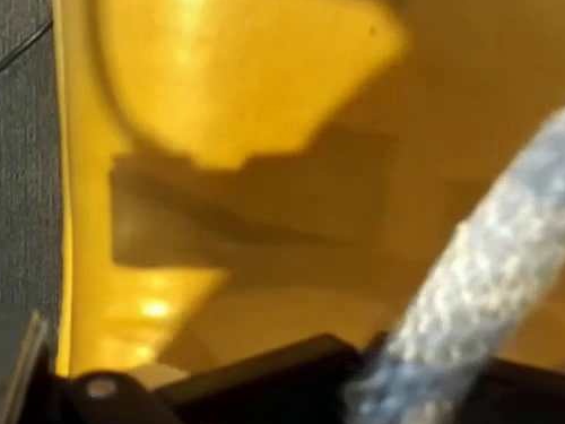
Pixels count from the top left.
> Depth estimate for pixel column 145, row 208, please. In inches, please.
8.9 inches
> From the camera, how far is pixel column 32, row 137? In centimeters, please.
102.7 centimeters
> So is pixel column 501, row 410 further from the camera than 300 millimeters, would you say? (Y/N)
N
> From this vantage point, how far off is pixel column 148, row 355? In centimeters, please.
23.9 centimeters
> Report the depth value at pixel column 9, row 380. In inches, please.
4.4 inches
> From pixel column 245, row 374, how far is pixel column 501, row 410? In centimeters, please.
4.0 centimeters
